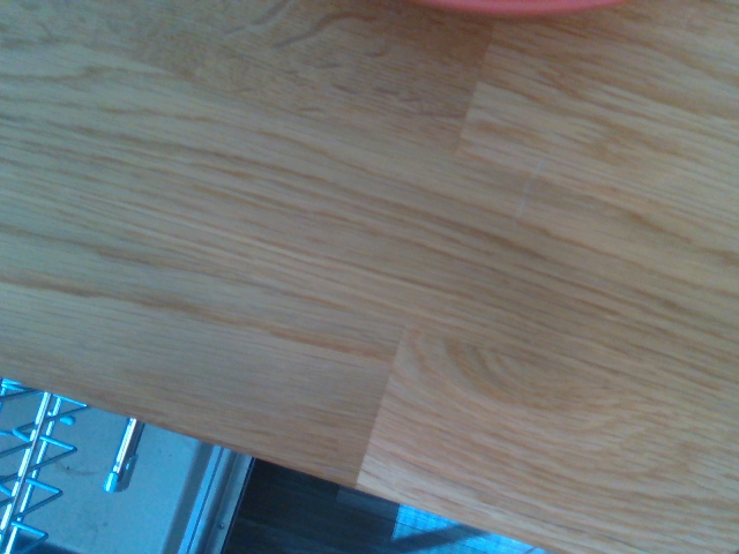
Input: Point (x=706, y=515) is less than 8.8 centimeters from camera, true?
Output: no
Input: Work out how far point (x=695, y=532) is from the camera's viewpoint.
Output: approx. 19 centimeters
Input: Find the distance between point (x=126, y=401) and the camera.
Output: approx. 19 centimeters
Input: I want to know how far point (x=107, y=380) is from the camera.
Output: approx. 19 centimeters
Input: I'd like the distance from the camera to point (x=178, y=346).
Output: approx. 19 centimeters
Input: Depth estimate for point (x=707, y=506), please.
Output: approx. 19 centimeters
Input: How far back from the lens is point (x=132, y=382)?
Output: approx. 19 centimeters
